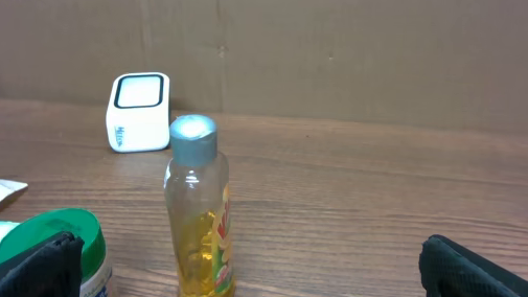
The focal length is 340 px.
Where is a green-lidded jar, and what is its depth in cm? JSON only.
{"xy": [75, 221], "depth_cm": 25.3}
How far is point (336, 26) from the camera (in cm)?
56.0
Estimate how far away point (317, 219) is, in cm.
38.3
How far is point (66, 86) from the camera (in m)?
0.697
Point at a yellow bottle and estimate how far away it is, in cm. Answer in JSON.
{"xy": [196, 176], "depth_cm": 22.5}
